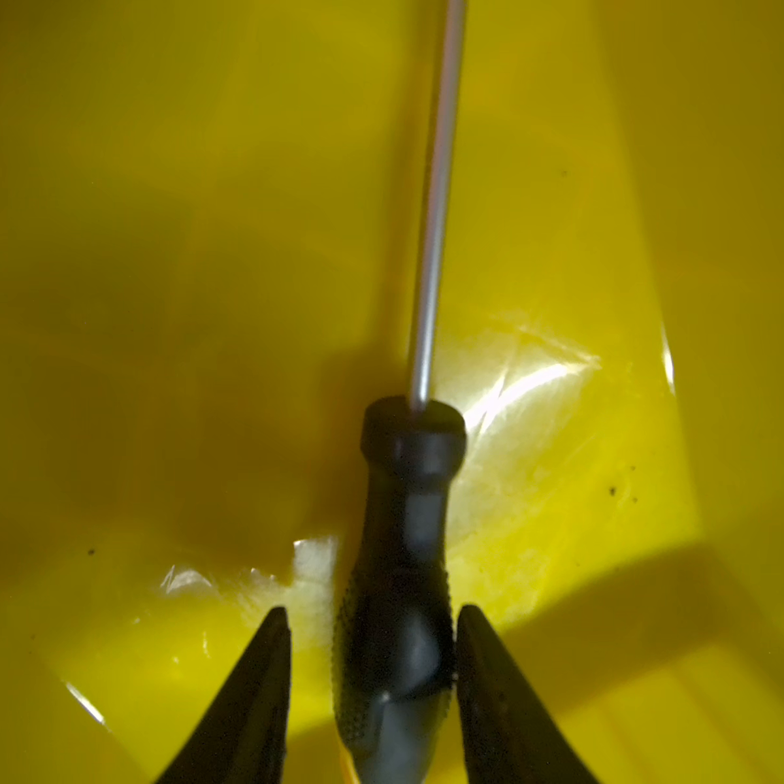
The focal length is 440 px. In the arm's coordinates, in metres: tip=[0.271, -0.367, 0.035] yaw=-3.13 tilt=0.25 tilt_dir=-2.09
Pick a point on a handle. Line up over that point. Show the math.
Handle: pixel (394, 645)
Spot straight below the gripper: (370, 635)
Offset right in the image ≈ 0.003 m
Offset up in the image ≈ 0.008 m (as if seen from straight overhead; perspective puts the point's pixel below the landing spot)
Image right, in the arm's axes = (cos(yaw), sin(yaw)) = (cos(-3.13), sin(-3.13)) = (-1.000, -0.012)
Image up, in the arm's axes = (-sin(yaw), cos(yaw)) = (0.012, -1.000)
Move = offset right × image right + offset up × image up = 0.003 × (-1.000, -0.012) + 0.008 × (0.012, -1.000) = (-0.003, -0.008) m
New position = tip + move = (0.271, -0.367) + (-0.003, -0.008) = (0.268, -0.375) m
Length of the move = √((-0.003)² + (-0.008)²) = 0.009 m
Lined up to begin with (within 0.02 m)? 0.009 < 0.02, so yes
